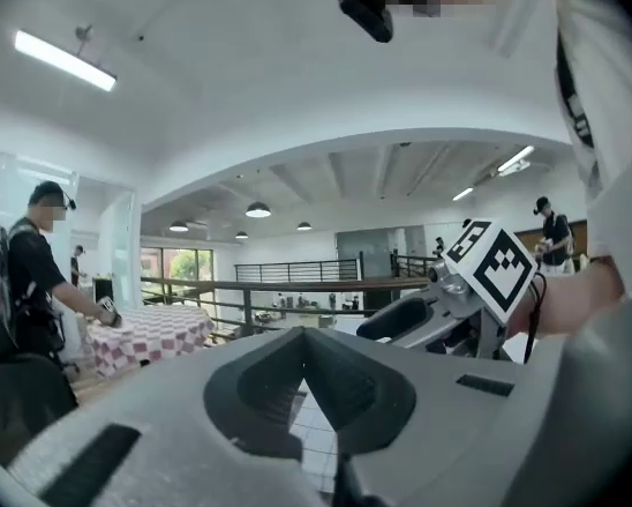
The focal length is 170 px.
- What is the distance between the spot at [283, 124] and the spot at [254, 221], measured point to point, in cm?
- About 637.8 centimetres.
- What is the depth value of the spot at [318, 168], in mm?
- About 4451 millimetres.
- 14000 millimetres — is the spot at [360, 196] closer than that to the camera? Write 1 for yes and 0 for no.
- 1
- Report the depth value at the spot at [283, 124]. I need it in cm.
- About 141.0 centimetres.
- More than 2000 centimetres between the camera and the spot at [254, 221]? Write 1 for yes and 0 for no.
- 0
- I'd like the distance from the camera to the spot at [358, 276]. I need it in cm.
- About 698.0 centimetres.
